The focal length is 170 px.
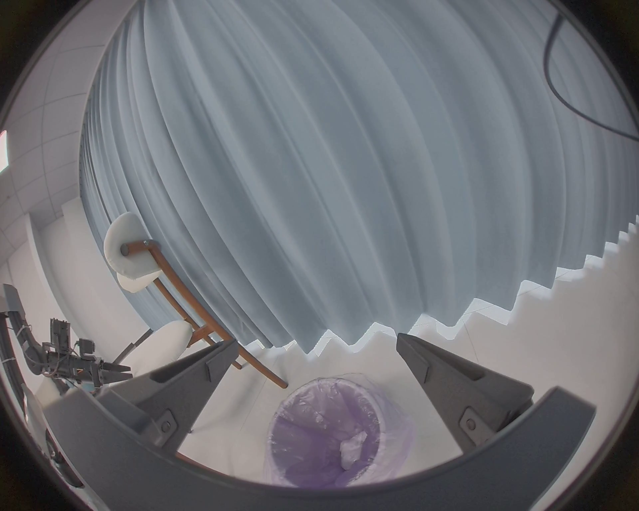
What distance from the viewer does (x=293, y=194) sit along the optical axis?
0.43 meters

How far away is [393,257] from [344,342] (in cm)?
42.9

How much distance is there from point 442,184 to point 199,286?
952 mm

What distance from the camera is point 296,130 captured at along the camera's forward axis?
356mm

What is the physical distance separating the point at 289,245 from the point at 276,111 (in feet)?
1.21

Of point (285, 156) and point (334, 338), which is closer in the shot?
point (285, 156)

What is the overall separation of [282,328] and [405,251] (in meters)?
0.60

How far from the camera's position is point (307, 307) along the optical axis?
647mm

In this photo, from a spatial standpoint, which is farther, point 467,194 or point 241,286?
point 241,286

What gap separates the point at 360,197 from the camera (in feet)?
1.11

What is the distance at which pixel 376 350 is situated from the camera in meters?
0.54

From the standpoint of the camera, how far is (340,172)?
12.74 inches

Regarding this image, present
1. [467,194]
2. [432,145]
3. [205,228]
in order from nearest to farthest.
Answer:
[432,145]
[467,194]
[205,228]

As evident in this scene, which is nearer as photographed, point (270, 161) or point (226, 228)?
point (270, 161)

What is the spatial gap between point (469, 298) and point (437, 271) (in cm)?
16.2

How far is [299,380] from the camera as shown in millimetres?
573

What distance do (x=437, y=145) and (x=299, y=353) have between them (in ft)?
2.78

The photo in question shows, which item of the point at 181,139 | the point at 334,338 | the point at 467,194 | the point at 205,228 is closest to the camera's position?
the point at 467,194

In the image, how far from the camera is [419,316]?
0.52 meters

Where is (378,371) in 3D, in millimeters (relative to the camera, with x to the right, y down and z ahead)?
(193, 369, 470)

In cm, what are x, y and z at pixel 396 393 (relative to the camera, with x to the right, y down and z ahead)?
(22.5, 39.4, 38.6)

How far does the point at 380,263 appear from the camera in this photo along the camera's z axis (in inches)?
15.25

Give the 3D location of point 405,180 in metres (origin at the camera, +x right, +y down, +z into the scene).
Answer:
(0.193, -0.170, 0.340)
